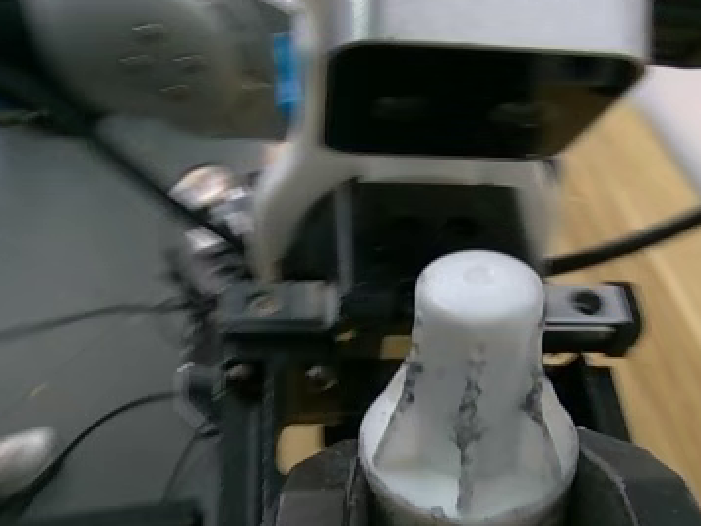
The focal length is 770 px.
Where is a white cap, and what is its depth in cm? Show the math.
Location: (467, 438)
Endpoints: (361, 436), (575, 436)
Span in the image = 575 - 361 = 214 px
True span: about 2.5 cm
Depth = focal length * true span / span in the image = 770 * 2.5 / 214 = 9.0 cm
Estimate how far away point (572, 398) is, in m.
0.151
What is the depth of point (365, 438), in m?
0.089
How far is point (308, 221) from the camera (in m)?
0.154
